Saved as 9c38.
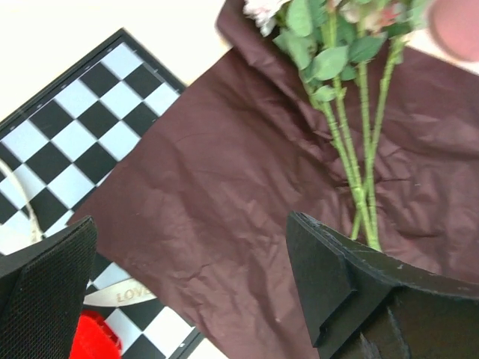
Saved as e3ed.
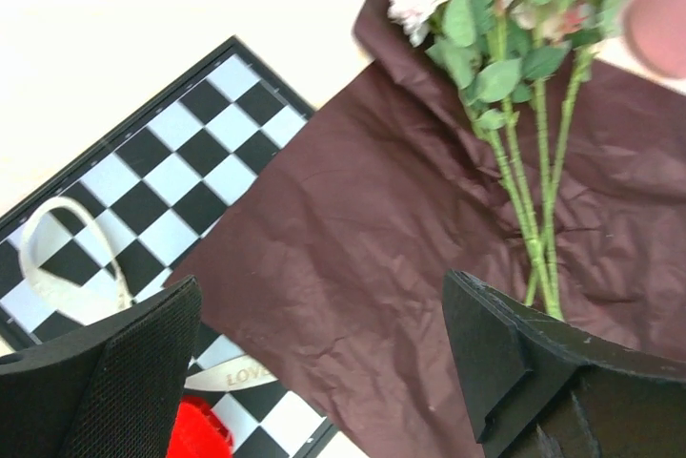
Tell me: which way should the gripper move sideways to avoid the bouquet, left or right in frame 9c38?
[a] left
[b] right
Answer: a
